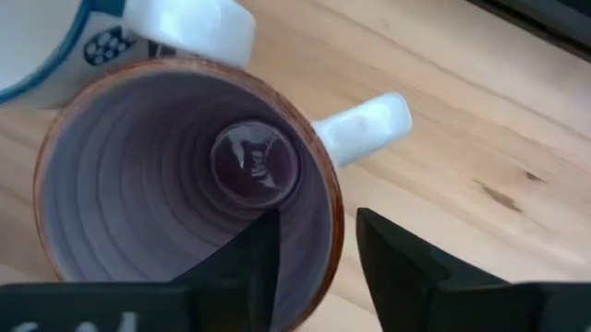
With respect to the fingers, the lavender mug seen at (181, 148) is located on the left.
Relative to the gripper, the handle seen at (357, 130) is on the right.
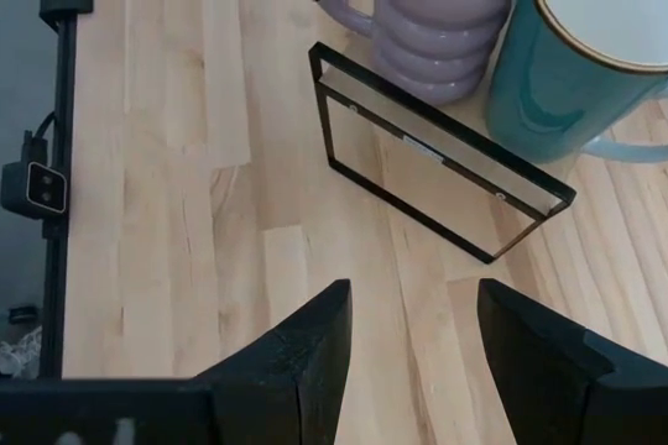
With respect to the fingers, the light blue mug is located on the right.
